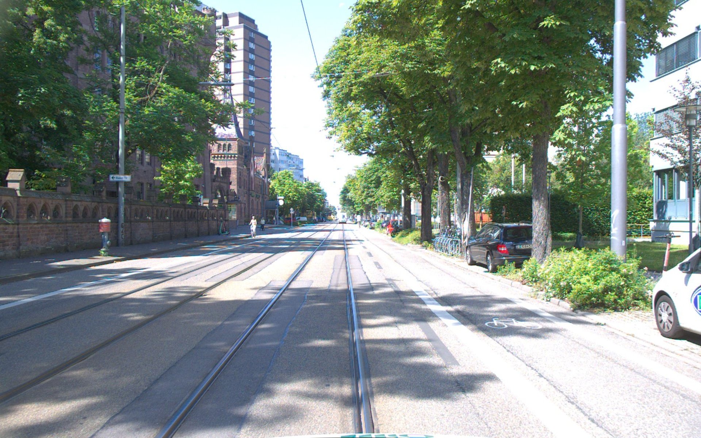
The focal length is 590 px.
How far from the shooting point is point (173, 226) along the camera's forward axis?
37.6 meters

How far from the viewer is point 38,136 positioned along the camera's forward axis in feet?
124

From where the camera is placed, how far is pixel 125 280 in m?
14.5

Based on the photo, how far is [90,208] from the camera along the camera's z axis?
2548 centimetres

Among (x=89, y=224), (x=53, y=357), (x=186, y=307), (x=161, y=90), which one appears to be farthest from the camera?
(x=161, y=90)

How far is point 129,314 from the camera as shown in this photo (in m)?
9.14

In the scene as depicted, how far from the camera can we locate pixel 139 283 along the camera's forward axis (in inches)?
532

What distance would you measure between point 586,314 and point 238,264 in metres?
12.0

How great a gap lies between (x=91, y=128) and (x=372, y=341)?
35.8 meters

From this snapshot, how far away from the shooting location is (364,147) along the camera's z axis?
43151mm

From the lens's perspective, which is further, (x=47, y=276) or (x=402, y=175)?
(x=402, y=175)

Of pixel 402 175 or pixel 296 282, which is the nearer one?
pixel 296 282

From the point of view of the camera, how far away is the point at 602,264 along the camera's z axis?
1055 centimetres

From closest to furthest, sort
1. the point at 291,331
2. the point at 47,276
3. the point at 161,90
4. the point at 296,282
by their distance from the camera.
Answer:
the point at 291,331
the point at 296,282
the point at 47,276
the point at 161,90

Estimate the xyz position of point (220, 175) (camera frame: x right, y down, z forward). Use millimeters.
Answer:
(-17792, -4966, 77284)

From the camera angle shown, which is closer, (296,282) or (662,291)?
(662,291)

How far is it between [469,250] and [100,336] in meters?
15.3

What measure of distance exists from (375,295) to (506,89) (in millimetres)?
6703

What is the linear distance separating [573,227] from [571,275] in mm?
28117

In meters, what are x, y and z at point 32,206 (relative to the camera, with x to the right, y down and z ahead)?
(-11.31, -0.30, 20.60)

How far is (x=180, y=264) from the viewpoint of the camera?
1958 centimetres

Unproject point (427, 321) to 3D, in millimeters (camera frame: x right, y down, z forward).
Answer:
(1067, 1521, 8867)

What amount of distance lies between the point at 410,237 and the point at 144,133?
17061 mm
